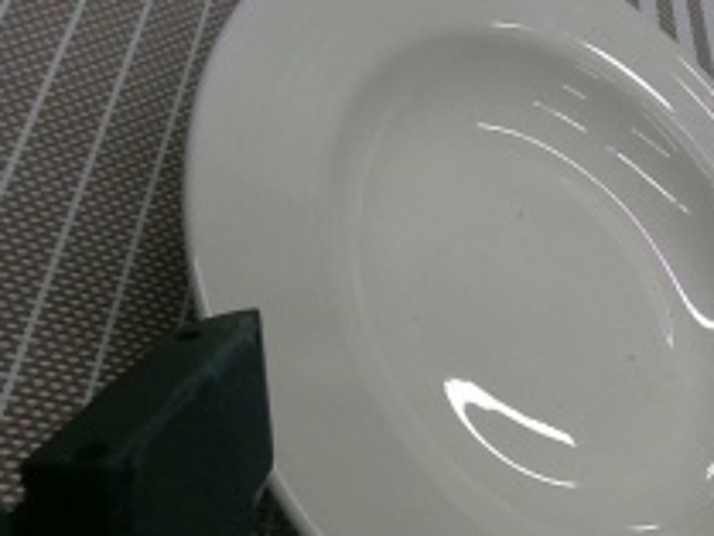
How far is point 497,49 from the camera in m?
0.210

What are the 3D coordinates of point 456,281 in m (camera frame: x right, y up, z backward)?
(0.026, -0.004, -0.190)

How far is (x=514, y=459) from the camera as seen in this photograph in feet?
0.572

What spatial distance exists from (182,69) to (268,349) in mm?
90

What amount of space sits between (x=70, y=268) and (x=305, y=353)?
0.171ft

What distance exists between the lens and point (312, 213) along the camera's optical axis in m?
0.151

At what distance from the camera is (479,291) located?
194 mm

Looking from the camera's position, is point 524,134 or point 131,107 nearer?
point 131,107

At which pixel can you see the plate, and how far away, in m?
(520, 247), 0.207 m

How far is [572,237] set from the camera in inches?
8.61

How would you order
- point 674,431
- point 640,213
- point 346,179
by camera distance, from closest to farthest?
point 346,179, point 674,431, point 640,213

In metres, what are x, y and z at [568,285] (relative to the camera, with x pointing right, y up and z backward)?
(0.062, -0.005, -0.211)

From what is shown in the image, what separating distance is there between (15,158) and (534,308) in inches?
4.97

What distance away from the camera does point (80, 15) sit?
7.20 inches

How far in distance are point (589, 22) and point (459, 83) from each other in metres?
0.057

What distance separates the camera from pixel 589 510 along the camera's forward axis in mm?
174

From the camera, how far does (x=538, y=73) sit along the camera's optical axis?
0.219 metres

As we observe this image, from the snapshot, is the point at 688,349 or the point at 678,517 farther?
the point at 688,349
